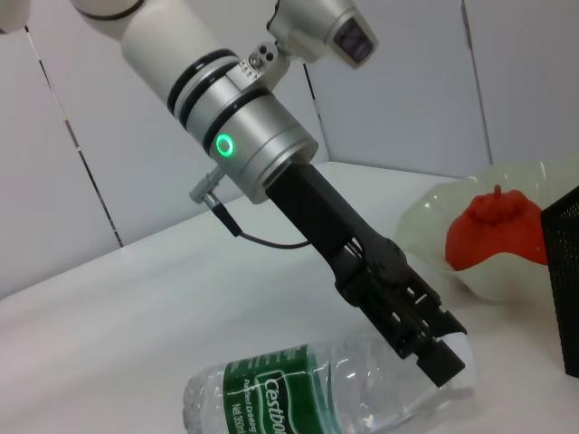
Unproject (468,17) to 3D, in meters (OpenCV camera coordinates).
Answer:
(0.187, -0.218, 0.600)

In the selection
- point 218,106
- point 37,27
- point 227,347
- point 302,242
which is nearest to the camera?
point 218,106

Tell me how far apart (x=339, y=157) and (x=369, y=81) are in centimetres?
19.7

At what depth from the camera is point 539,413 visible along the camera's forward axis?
0.320 meters

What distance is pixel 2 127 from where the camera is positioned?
783 mm

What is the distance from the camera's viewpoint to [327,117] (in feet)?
3.149

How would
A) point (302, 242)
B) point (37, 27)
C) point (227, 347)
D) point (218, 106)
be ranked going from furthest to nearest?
point (37, 27)
point (302, 242)
point (227, 347)
point (218, 106)

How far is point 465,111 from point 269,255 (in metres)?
0.293

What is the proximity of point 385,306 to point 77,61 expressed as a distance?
0.684 m

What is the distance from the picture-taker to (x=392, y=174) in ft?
2.735

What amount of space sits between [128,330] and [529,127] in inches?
18.85

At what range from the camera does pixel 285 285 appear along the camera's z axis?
579 millimetres

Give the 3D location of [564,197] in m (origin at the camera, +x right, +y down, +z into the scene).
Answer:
(0.154, -0.012, 0.317)

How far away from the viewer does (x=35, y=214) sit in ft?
2.715

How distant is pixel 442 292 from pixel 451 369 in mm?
181

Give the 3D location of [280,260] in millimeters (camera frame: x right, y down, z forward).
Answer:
(-19, 51, 648)

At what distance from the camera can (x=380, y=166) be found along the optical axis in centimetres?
87.6

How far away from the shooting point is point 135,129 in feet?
2.843

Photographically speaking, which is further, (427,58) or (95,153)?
(95,153)

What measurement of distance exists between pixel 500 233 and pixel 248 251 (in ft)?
1.177

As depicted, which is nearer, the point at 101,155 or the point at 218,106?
the point at 218,106

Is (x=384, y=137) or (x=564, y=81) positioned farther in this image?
(x=384, y=137)

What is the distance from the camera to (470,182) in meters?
0.538
